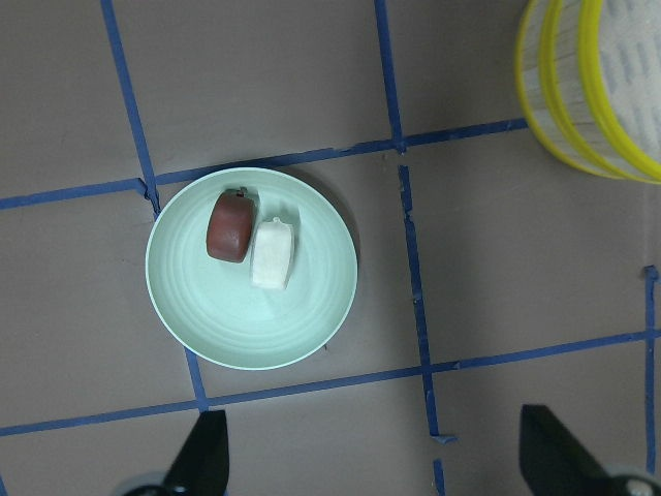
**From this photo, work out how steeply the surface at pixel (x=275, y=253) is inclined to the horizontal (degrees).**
18

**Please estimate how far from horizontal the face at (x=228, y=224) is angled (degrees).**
13

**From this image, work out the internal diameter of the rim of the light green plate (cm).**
18.9

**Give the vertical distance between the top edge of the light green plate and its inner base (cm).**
2.5

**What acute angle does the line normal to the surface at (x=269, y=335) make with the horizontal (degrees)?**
70

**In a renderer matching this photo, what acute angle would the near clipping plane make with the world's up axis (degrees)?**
77

